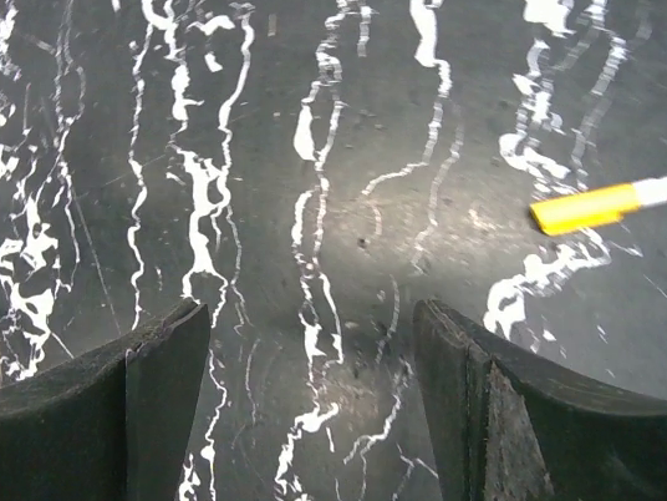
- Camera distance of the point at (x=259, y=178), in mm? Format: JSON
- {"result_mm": 246}
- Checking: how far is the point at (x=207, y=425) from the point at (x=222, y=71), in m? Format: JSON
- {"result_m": 0.181}
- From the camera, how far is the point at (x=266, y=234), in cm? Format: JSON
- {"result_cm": 24.5}
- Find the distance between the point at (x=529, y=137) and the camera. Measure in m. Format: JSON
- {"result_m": 0.226}
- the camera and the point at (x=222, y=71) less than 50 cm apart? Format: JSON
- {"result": true}
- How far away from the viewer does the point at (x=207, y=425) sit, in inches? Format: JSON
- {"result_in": 9.7}
